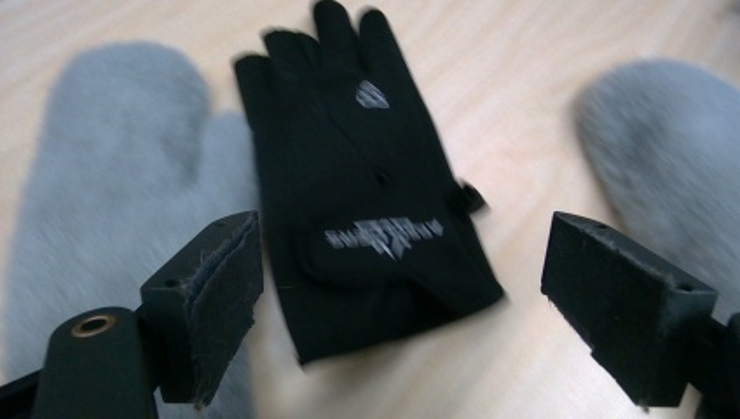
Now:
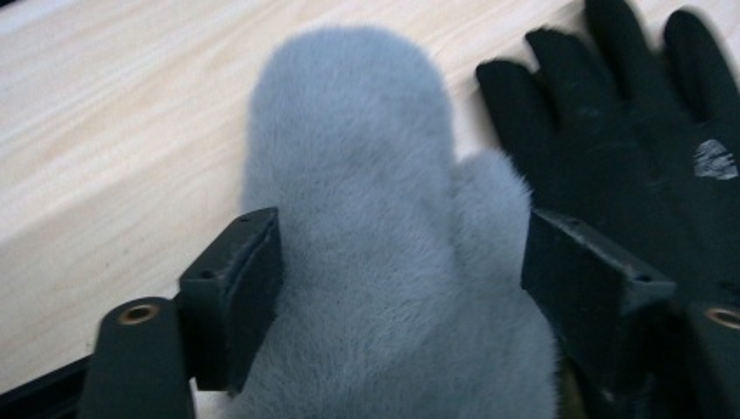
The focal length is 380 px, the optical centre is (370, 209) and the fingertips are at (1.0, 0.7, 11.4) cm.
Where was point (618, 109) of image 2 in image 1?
[311, 71]
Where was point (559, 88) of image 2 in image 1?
[274, 65]
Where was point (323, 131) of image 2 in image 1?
[98, 110]
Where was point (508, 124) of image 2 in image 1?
[247, 93]
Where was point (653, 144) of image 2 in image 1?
[327, 88]
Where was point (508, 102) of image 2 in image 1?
[248, 79]
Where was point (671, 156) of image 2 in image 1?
[337, 93]
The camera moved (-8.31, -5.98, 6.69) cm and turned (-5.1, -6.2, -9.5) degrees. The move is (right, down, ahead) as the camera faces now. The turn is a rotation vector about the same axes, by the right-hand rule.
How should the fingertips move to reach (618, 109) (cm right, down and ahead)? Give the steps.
In image 1: (311, 71)
Lens distortion: small
Without the rotation = (311, 71) rotated by (5.1, 6.2, 9.5) degrees = (378, 28)
Disparity in x = 378 − 618 = -240 px
Pixels from centre = 378 − 370 = 8 px
Depth = (focal length × move right − pixels from centre × move ahead) ÷ disparity = (380 × (-8.31) − 8 × 6.69) ÷ (-240) = (-3157.8 − 53.52) ÷ (-240) = -3211.32 ÷ (-240) = 13.4 cm
Right of the camera ≈ 8.9 cm
Down from the camera ≈ -3.6 cm
From the fingertips = (right, down, depth) − fingertips = (8.9, -3.6, 13.4) − (1.0, 0.7, 11.4) = (7.9, -4.3, 2.0) cm
Between the fingers? no
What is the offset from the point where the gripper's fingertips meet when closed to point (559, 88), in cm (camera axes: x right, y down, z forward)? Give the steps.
In image 1: (274, 65)
Lens distortion: small
Without the rotation = (274, 65) rotated by (5.1, 6.2, 9.5) degrees = (342, 17)
Disparity in x = 342 − 559 = -217 px
Pixels from centre = 342 − 370 = -28 px
Depth = (focal length × move right − pixels from centre × move ahead) ÷ disparity = (380 × (-8.31) − (-28) × 6.69) ÷ (-217) = (-3157.8 − (-187.32)) ÷ (-217) = -2970.48 ÷ (-217) = 13.7 cm
Right of the camera = (x − centre x) × depth ÷ focal length = (559 − 370) × 13.7 ÷ 380 = 6.8 cm
Down from the camera = (y − centre y) × depth ÷ focal length = (88 − 209) × 13.7 ÷ 380 = -4.4 cm
From the fingertips = (right, down, depth) − fingertips = (6.8, -4.4, 13.7) − (1.0, 0.7, 11.4) = (5.8, -5.1, 2.3) cm
Between the fingers? no
